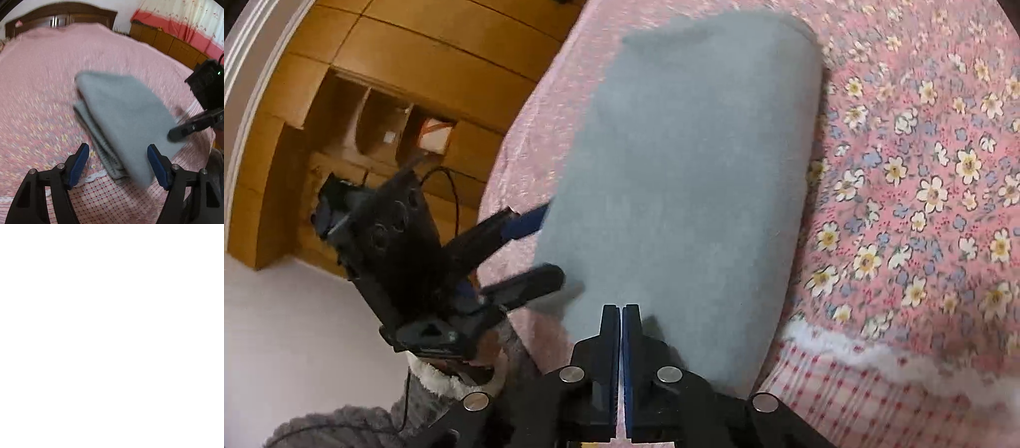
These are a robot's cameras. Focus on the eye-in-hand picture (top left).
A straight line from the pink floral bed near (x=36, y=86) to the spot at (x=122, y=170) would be 10.1in long.
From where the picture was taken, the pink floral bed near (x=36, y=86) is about 8.0in away.
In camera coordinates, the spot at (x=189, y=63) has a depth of 45.5in.
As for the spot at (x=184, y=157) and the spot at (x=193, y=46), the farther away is the spot at (x=193, y=46).
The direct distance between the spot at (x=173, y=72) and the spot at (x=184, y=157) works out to 16.4in.
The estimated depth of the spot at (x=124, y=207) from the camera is 3.5in.
